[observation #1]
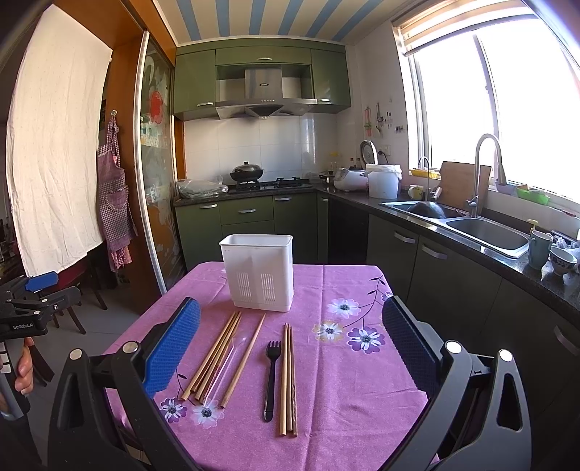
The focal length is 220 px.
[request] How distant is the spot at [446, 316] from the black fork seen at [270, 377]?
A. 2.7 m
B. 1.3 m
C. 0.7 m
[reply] C. 0.7 m
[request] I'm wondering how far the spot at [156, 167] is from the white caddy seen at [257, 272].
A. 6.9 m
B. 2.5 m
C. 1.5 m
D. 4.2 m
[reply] C. 1.5 m
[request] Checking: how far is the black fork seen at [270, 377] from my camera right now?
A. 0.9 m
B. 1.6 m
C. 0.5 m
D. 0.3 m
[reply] D. 0.3 m
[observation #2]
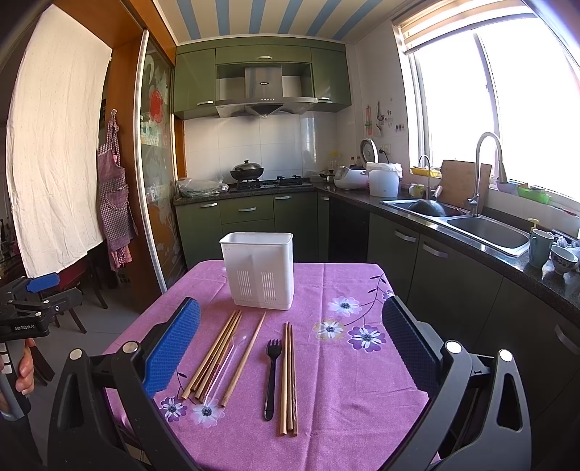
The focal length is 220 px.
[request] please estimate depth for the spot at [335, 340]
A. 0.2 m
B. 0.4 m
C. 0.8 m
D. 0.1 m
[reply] B. 0.4 m
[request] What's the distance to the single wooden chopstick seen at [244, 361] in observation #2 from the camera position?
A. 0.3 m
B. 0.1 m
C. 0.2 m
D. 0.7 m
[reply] A. 0.3 m
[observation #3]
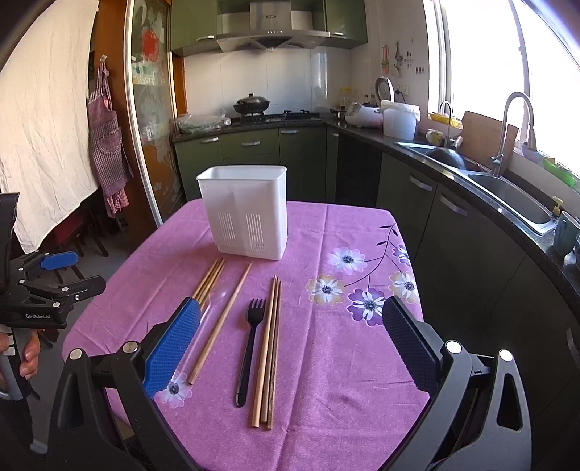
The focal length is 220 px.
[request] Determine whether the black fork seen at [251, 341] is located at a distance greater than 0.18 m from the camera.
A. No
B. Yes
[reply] B. Yes
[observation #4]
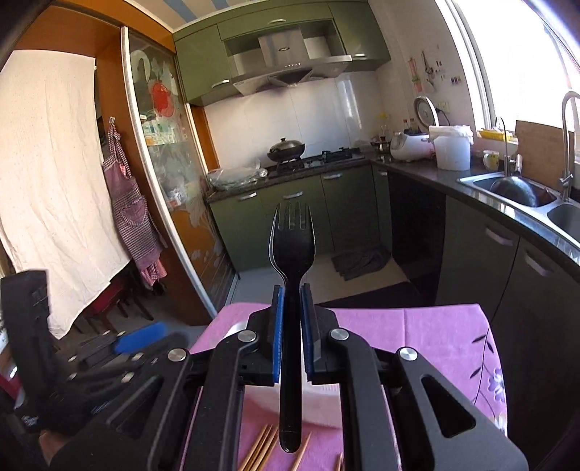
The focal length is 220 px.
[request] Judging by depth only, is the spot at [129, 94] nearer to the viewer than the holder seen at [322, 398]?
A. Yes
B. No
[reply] B. No
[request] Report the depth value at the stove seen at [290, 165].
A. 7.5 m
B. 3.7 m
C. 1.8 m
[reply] C. 1.8 m
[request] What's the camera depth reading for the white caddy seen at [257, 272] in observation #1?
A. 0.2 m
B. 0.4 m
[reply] B. 0.4 m
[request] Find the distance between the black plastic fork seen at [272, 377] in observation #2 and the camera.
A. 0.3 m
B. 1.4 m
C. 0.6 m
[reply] A. 0.3 m
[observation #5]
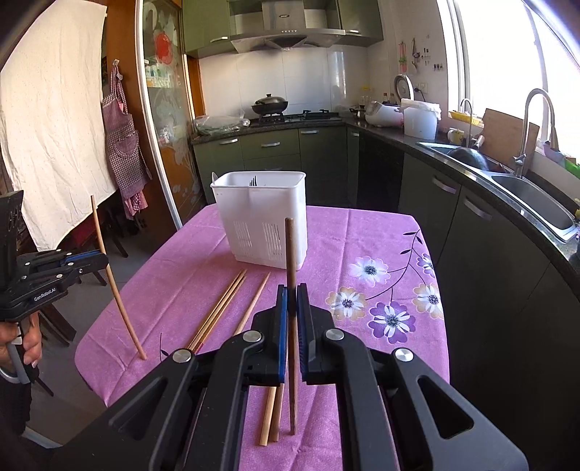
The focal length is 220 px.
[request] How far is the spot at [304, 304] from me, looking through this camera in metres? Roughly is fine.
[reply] 0.1 m
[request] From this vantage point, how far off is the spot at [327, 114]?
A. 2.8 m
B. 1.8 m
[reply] B. 1.8 m
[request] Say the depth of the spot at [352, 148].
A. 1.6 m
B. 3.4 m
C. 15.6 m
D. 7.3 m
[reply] A. 1.6 m
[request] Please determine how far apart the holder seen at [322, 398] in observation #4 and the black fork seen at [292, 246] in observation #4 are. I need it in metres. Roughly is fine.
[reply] 0.2 m
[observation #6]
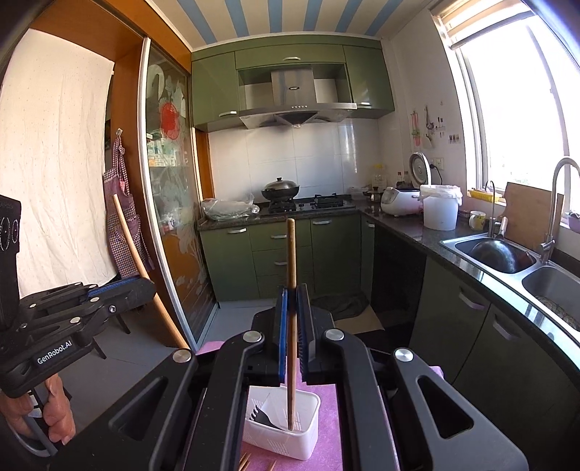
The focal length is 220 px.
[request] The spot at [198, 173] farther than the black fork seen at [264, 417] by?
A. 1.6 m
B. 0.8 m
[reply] A. 1.6 m
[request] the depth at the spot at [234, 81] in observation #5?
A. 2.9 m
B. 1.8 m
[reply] B. 1.8 m
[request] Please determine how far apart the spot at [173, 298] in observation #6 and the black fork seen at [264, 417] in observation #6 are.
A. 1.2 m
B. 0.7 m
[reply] A. 1.2 m
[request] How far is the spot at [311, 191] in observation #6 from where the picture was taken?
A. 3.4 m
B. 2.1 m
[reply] B. 2.1 m
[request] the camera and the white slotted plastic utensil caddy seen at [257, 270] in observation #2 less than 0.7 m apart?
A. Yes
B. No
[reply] A. Yes
